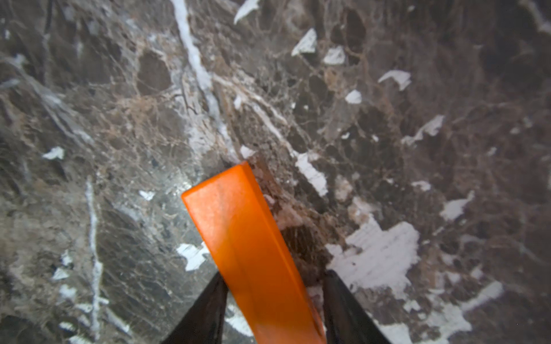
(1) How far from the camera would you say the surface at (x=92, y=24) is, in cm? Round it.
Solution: 8
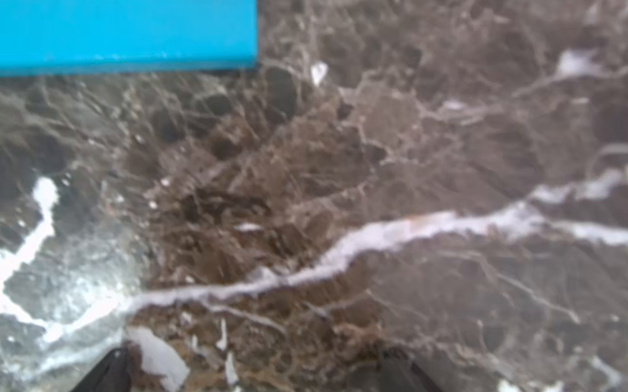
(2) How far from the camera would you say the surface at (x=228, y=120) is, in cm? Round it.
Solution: 8
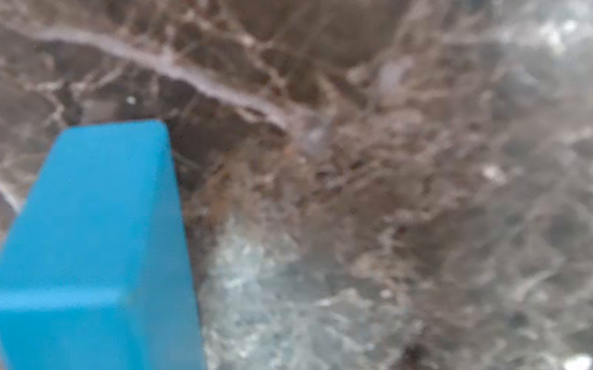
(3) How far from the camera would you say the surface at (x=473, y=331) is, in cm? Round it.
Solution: 9
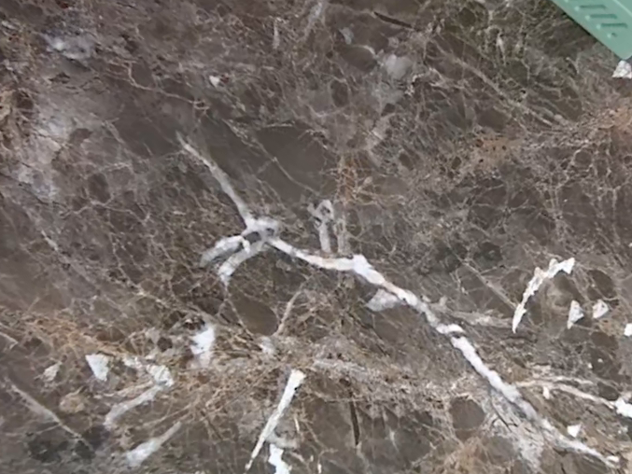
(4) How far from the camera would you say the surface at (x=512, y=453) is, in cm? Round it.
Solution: 26
